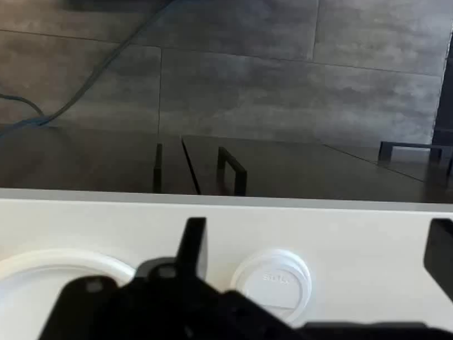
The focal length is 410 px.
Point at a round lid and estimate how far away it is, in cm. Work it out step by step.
Location: (271, 276)
Endpoints: (246, 259), (308, 300)
Size in pixels = sqrt((308 - 246)^2 + (300 - 259)^2) = 74 px
Real size: about 8.6 cm
Depth = focal length * real size / size in pixels = 410 * 8.6 / 74 = 47.6 cm
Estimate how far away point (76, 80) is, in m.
1.22
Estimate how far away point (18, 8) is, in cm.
114.1
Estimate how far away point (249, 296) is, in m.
0.44
